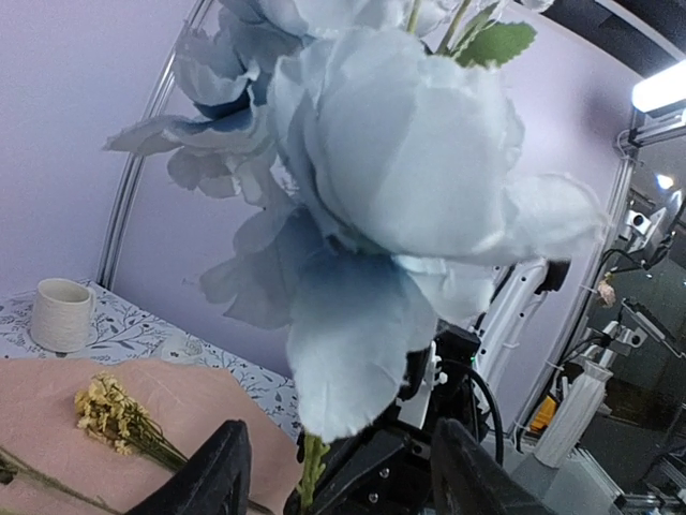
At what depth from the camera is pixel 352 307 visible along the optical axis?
61 millimetres

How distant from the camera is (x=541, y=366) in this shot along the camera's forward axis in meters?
0.70

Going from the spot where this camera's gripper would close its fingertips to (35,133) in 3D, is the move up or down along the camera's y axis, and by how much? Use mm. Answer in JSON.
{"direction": "up", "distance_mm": 246}

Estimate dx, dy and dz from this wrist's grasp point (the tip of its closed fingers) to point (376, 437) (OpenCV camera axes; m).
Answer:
(0.022, 0.060, 0.108)

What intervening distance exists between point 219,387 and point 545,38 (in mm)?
960

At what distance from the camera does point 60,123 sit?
18.78 inches

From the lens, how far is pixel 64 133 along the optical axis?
1.625ft

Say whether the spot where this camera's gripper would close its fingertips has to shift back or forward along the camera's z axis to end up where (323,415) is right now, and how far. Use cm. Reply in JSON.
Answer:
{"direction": "back", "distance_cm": 3.6}

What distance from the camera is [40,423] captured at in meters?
0.29

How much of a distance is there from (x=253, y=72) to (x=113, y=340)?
2.009ft

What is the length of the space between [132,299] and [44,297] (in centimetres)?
37.4

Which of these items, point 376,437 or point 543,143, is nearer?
point 376,437

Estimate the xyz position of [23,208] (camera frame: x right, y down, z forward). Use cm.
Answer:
(-53.9, -7.5, 45.7)

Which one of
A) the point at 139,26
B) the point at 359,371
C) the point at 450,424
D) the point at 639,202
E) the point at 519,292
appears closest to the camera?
the point at 359,371

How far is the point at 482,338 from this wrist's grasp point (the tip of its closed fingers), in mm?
303

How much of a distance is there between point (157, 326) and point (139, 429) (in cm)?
34.0

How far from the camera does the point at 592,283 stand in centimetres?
66.1

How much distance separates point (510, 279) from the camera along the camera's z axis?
0.37m

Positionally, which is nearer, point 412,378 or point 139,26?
point 412,378

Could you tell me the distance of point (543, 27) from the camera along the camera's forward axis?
2.060 feet

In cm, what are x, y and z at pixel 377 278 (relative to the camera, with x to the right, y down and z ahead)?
(0.7, 0.4, 6.4)

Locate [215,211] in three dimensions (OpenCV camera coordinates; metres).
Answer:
(-0.257, -0.085, 0.728)

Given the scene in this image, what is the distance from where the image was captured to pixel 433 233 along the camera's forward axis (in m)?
0.06

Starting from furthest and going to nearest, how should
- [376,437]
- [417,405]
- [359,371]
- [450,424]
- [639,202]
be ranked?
[639,202]
[417,405]
[376,437]
[450,424]
[359,371]

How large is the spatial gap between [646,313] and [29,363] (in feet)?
3.45

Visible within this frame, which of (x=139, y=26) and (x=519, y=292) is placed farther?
(x=139, y=26)

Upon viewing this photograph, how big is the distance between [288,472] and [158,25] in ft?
2.76
